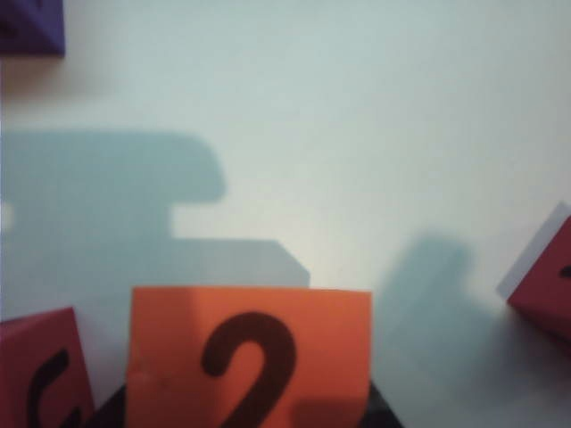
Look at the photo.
<question>2.6 centimetres forward along the gripper axis — would that still leave it short of the red block at (45, 382)?</question>
<answer>no</answer>
<question>Could you tell me how far to the left or right the purple block at (30, 22) is from the fingers (cm)? Number only. Count right as positive.</question>
<answer>-7.3</answer>
<question>The red block at (45, 382) left of the gripper?</question>
<answer>yes</answer>
<question>What horizontal-and-vertical displacement aligns the gripper with the orange block at (228, 357) (cm)? Number only. Use signs: + is right and down.</question>
<answer>[-0.4, -1.4]</answer>
<question>From the hand camera, give the red block at (45, 382)'s vertical offset from the gripper centerline. In cm, please. Number only. Use signs: + is down.</question>
<answer>1.8</answer>
<question>How far must I push the gripper forward so the fingertips line up with the purple block at (30, 22) (cm)? Number only.</question>
<answer>7.4</answer>
